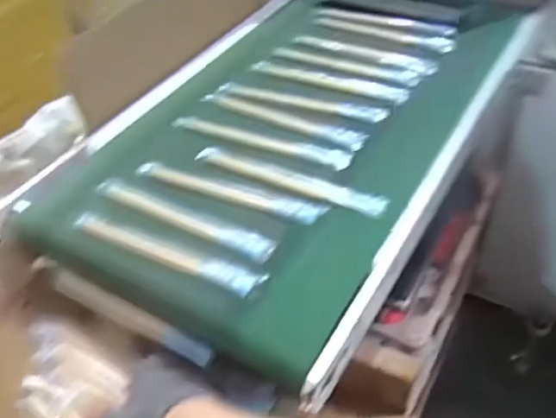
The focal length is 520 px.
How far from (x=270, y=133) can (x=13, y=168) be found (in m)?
0.524

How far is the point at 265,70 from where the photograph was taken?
0.742 m

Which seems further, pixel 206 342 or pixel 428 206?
pixel 428 206

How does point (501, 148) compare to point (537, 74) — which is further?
point (501, 148)

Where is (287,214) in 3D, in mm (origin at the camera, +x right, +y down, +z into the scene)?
(10, 6, 540)

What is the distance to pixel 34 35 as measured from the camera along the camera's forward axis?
1.198m

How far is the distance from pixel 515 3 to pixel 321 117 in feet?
1.258

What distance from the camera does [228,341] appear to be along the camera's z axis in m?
0.475

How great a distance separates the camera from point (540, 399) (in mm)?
1024

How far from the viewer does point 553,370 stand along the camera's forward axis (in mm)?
1002

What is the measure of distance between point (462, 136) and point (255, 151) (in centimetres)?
24.1

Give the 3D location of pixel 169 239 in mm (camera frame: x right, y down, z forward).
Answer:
(-112, 32, 542)

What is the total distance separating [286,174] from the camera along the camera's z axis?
0.589 metres

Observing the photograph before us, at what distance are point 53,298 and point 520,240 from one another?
0.732m

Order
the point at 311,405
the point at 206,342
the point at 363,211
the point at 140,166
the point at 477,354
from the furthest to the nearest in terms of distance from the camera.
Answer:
the point at 477,354, the point at 140,166, the point at 363,211, the point at 206,342, the point at 311,405

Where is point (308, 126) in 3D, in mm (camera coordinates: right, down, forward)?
(37, -102, 652)

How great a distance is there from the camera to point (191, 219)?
0.556 m

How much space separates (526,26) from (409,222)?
0.425 m

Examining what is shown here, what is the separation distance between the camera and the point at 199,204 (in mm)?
571

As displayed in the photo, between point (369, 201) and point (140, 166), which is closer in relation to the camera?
point (369, 201)

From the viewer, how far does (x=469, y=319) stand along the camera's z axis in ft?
3.645

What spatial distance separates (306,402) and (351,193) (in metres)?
0.218

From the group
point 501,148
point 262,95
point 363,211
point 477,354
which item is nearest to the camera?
point 363,211
